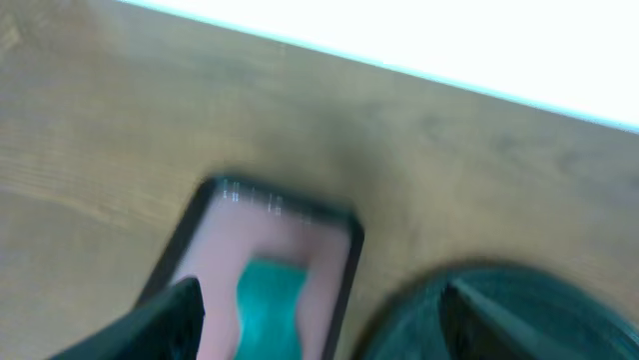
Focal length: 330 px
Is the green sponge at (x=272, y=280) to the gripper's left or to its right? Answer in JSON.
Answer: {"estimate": "left"}
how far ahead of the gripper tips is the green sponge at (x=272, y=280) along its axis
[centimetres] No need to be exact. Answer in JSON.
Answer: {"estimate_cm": 17}
